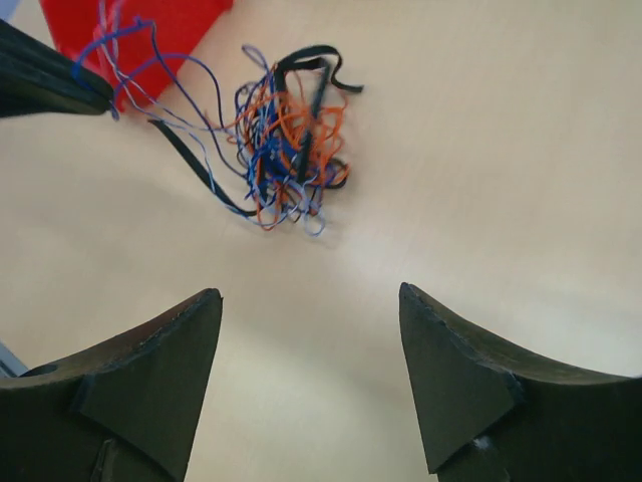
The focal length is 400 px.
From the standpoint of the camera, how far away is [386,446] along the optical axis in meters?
0.23

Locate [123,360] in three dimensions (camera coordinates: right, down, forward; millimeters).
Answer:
(-40, 24, 79)

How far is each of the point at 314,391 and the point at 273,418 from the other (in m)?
0.03

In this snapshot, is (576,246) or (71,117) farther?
(71,117)

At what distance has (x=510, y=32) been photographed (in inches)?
11.08

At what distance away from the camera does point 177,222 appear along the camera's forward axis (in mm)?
346

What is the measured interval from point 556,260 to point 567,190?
0.146 ft

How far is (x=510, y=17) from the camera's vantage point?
0.28 meters

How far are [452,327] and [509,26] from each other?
0.905 ft

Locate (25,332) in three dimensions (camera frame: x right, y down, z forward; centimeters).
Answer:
(-28.6, 8.6, 37.6)

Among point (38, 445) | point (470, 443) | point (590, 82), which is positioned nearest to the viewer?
point (38, 445)

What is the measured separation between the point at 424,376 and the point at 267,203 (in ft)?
0.70

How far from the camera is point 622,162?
230 mm

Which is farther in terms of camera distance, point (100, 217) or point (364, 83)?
point (100, 217)

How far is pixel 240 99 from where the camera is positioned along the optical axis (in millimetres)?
361

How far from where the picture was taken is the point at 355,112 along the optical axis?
311mm

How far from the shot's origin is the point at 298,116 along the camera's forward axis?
0.964 feet

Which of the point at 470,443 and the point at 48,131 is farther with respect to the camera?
the point at 48,131

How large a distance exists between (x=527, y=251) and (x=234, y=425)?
222 mm

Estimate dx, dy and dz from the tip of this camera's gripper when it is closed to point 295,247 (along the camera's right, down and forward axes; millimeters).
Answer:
(-15, -16, 146)

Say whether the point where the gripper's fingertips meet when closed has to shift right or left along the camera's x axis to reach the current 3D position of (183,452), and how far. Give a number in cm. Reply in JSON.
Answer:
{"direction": "left", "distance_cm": 3.3}

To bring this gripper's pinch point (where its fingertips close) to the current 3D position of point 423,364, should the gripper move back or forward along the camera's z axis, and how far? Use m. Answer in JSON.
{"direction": "back", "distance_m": 0.035}

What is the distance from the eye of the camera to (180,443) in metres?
0.10

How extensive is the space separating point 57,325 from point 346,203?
0.29m

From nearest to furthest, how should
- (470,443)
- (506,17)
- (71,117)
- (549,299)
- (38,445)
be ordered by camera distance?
(38,445)
(470,443)
(549,299)
(506,17)
(71,117)

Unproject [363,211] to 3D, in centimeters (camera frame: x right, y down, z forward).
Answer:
(2.9, -2.3, 28.3)

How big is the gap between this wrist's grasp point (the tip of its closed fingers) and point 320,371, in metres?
0.13
